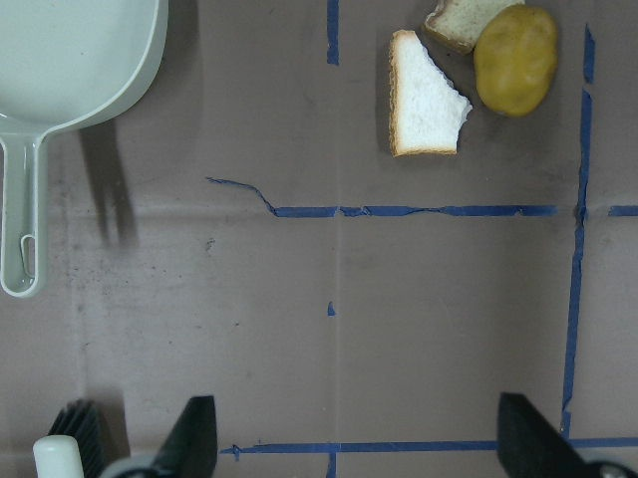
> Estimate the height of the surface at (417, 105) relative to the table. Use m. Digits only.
0.018
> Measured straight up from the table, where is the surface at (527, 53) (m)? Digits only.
0.048
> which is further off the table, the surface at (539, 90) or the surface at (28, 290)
surface at (28, 290)
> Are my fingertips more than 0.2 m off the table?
Yes
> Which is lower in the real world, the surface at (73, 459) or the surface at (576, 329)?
surface at (576, 329)
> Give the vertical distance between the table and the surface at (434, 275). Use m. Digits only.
0.000
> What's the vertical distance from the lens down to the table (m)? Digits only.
0.438
